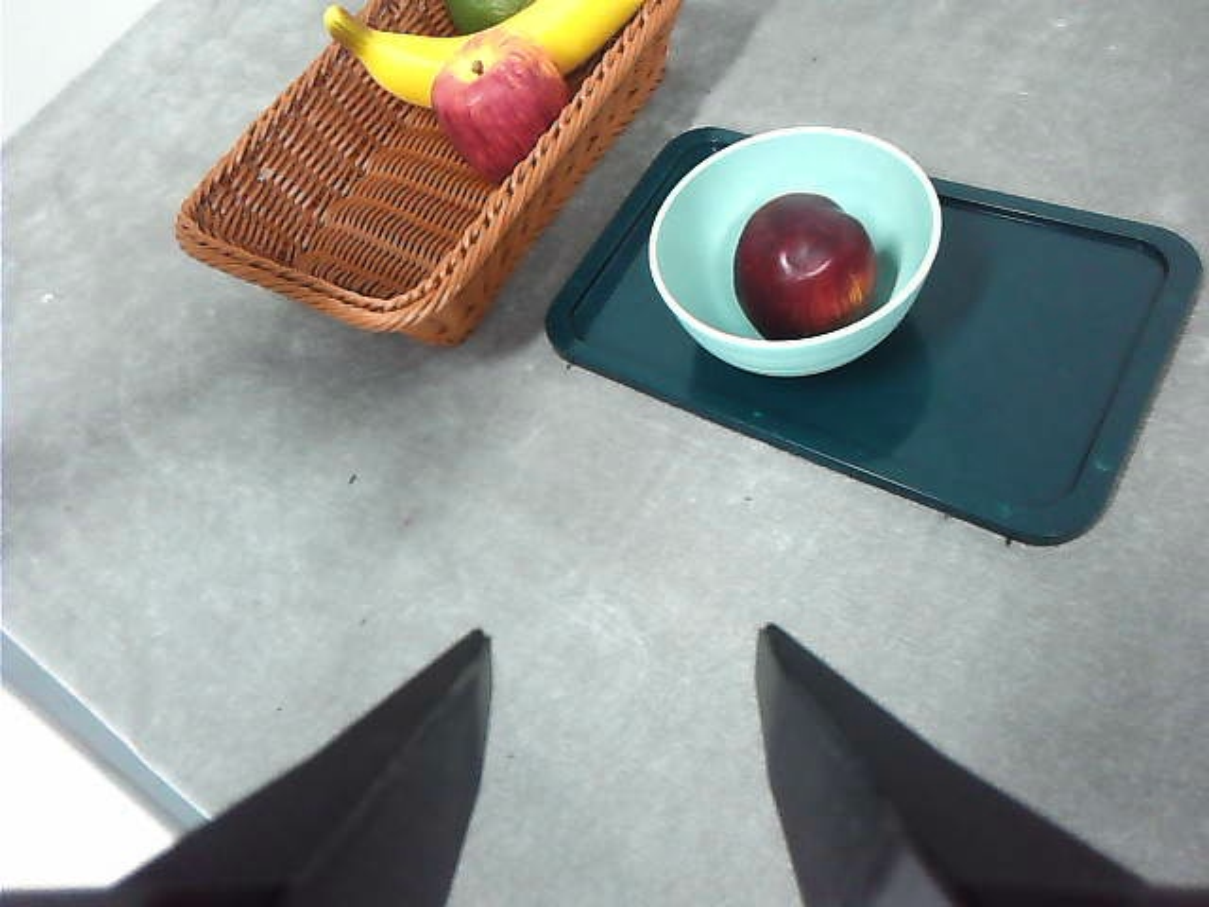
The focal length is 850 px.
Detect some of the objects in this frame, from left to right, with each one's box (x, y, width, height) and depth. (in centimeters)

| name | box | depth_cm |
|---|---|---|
| brown wicker basket | [176, 0, 504, 344] | 51.9 |
| red apple | [431, 26, 139, 155] | 43.3 |
| dark green tray | [546, 128, 655, 416] | 36.0 |
| light turquoise bowl | [648, 127, 293, 249] | 39.8 |
| dark red apple | [733, 193, 144, 147] | 35.4 |

